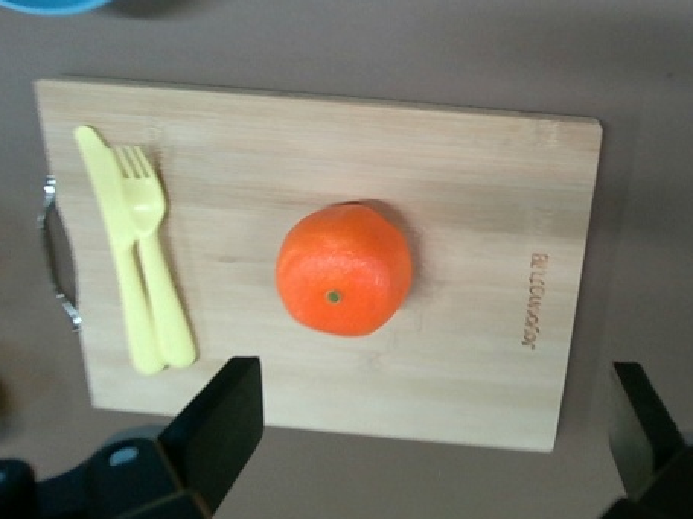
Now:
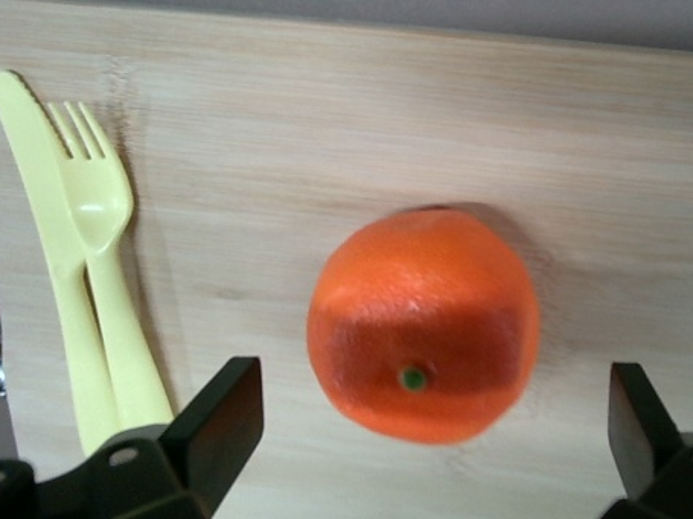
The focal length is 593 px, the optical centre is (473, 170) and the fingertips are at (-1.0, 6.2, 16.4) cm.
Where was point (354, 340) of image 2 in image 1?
[301, 281]
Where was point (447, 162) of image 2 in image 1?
[356, 176]
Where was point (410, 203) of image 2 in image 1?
[336, 200]
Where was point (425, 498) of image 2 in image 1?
[356, 386]
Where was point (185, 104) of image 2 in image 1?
[197, 144]
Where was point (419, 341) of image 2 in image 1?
[337, 280]
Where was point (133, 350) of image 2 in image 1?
[167, 298]
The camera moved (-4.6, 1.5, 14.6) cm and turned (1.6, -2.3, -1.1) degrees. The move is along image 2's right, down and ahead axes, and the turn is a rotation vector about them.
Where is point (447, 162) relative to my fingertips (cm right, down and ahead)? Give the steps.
In image 1: (356, 176)
Lens distortion: small
Corrected for the turn = (356, 176) rotated by (-1.6, 2.3, 1.1) degrees = (380, 190)
Parallax in x = 380 - 447 = -67 px
Pixels from centre = 380 - 473 = -93 px
Depth = (focal length × move right - pixels from centre × move ahead) / parallax = (593 × (-4.6) - (-93) × 14.6) / (-67) = (-2727.8 - (-1357.8)) / (-67) = -1370 / (-67) = 20.4 cm
Right of the camera = (x - centre x) × depth / focal length = (447 - 473) × 20.4 / 593 = -0.9 cm
Down from the camera = (y - centre y) × depth / focal length = (162 - 170) × 20.4 / 593 = -0.3 cm
Offset = (right, down, depth) - fingertips = (-0.9, -0.3, 20.4) - (-1.0, 6.2, 16.4) = (0.1, -6.5, 4.0) cm
Between the fingers? no
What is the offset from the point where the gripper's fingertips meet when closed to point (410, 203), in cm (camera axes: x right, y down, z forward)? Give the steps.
In image 1: (336, 200)
Lens distortion: small
Corrected for the turn = (336, 200) rotated by (-1.6, 2.3, 1.1) degrees = (360, 214)
Parallax in x = 360 - 410 = -50 px
Pixels from centre = 360 - 473 = -113 px
Depth = (focal length × move right - pixels from centre × move ahead) / parallax = (593 × (-4.6) - (-113) × 14.6) / (-50) = (-2727.8 - (-1649.8)) / (-50) = -1078 / (-50) = 21.6 cm
Right of the camera = (x - centre x) × depth / focal length = (410 - 473) × 21.6 / 593 = -2.3 cm
Down from the camera = (y - centre y) × depth / focal length = (203 - 170) × 21.6 / 593 = 1.2 cm
Offset = (right, down, depth) - fingertips = (-2.3, 1.2, 21.6) - (-1.0, 6.2, 16.4) = (-1.3, -5.0, 5.2) cm
Between the fingers? no
